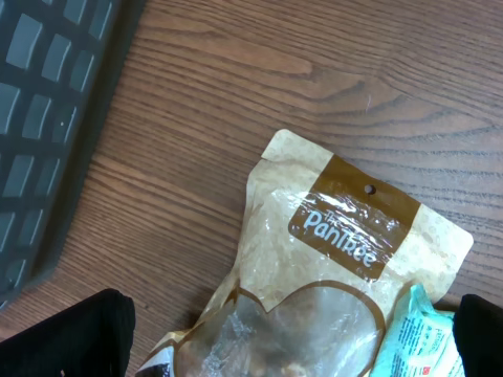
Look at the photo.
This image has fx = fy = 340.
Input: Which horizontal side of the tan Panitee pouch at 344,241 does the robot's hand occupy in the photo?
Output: left
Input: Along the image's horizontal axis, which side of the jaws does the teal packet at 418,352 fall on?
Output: right
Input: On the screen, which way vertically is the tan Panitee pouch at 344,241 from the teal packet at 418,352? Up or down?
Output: up
